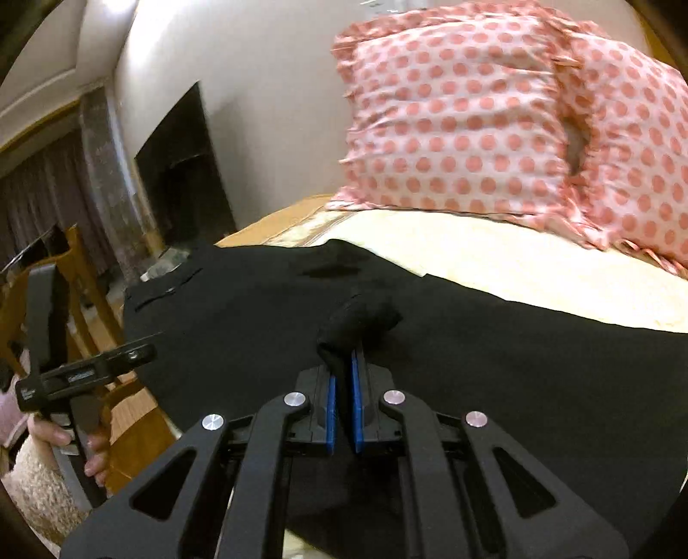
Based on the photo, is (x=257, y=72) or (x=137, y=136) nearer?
(x=257, y=72)

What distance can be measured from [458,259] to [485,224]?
0.404 ft

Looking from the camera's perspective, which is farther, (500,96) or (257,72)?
(257,72)

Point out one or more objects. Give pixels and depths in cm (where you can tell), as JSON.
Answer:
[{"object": "pants", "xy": [494, 369], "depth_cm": 15.1}, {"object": "black fabric", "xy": [357, 320]}, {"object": "cream sheet", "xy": [494, 262], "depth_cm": 27.2}]

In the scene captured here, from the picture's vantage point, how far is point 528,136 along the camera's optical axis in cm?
29.2

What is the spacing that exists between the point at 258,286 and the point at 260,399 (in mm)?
141

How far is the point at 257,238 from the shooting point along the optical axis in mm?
505

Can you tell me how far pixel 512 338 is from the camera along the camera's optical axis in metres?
0.166

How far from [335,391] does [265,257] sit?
29.4cm

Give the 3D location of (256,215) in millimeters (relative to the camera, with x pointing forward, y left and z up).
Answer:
(1013, 348, 265)

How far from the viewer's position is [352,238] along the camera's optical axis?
1.324 ft

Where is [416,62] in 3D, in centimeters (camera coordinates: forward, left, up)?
(34.8, -13.5, 39.7)

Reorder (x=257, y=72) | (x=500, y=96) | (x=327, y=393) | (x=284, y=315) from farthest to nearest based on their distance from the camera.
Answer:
(x=257, y=72)
(x=500, y=96)
(x=284, y=315)
(x=327, y=393)

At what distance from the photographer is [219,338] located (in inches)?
9.27

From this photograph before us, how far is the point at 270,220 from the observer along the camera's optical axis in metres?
0.592

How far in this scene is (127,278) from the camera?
2.073m

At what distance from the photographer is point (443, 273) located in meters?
0.276

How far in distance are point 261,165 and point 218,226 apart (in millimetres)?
278
